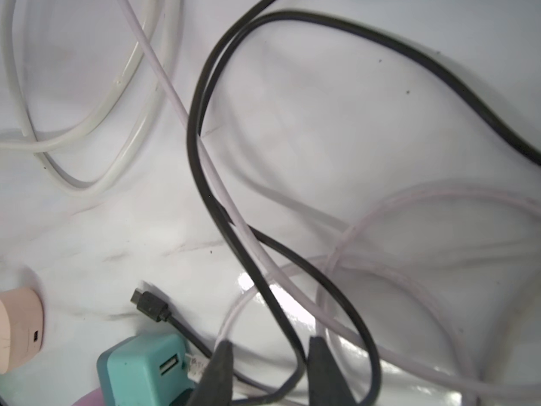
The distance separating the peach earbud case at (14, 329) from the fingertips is 22.3 centimeters.
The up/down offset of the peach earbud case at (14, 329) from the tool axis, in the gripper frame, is 8.9 centimeters down.
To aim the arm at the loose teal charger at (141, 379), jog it 6.1 centimeters left and 5.0 centimeters down.
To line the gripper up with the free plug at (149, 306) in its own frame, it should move 6.6 centimeters left and 3.8 centimeters down.
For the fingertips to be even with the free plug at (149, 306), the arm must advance 5.8 centimeters.
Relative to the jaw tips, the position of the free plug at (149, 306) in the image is higher.
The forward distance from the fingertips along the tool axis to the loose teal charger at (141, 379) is 2.6 centimeters.
